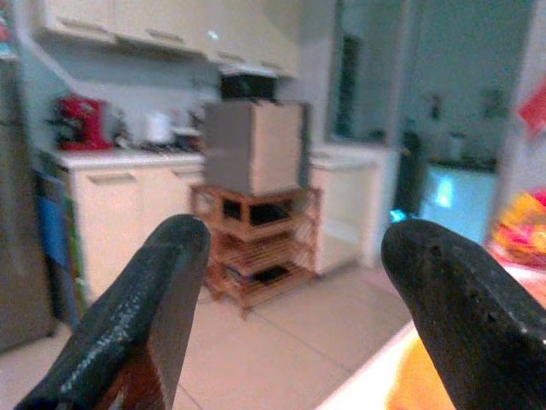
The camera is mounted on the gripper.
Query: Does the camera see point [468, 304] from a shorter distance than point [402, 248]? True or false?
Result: True.
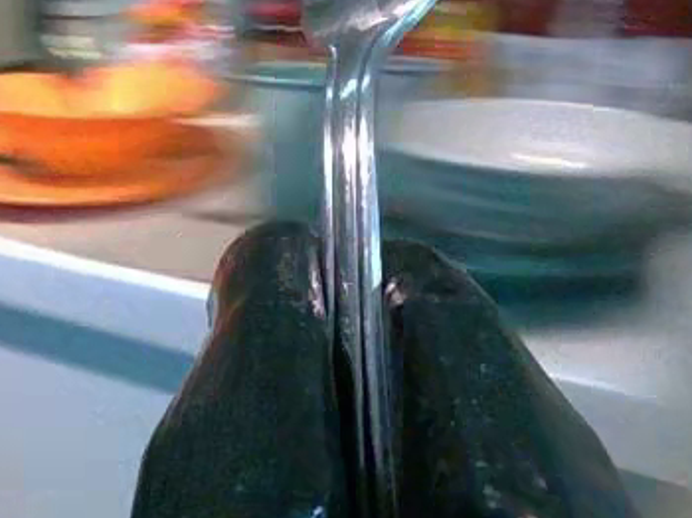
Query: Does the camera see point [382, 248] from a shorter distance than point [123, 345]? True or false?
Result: True.
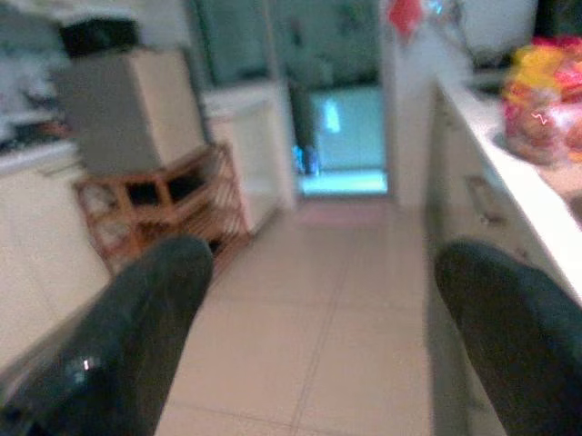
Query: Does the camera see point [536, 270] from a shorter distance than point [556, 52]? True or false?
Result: True.
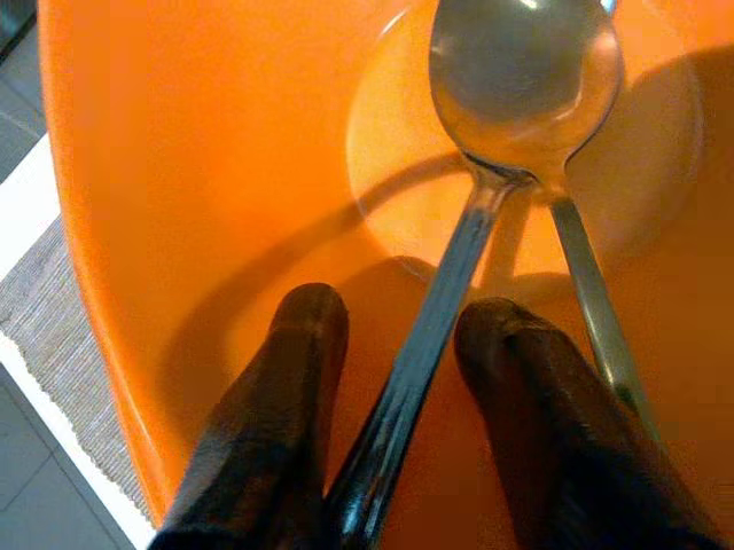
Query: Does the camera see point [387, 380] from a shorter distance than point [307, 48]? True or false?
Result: True.
